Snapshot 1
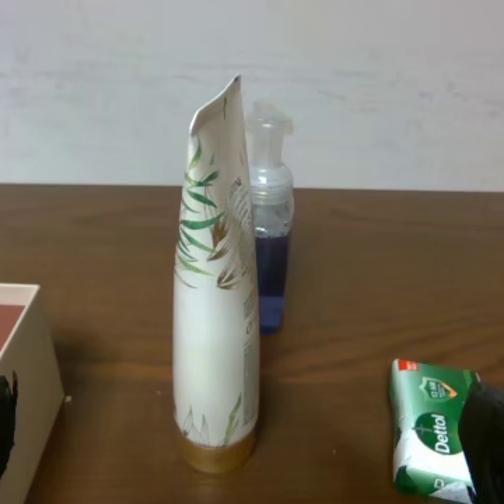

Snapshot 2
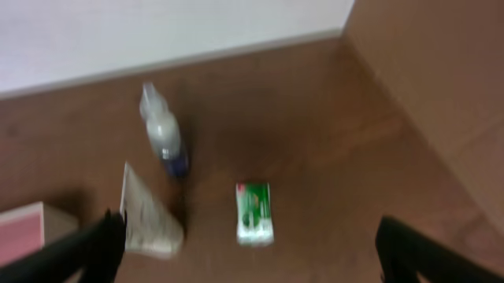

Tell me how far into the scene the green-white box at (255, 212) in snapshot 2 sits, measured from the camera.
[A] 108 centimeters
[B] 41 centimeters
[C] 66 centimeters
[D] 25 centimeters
[B]
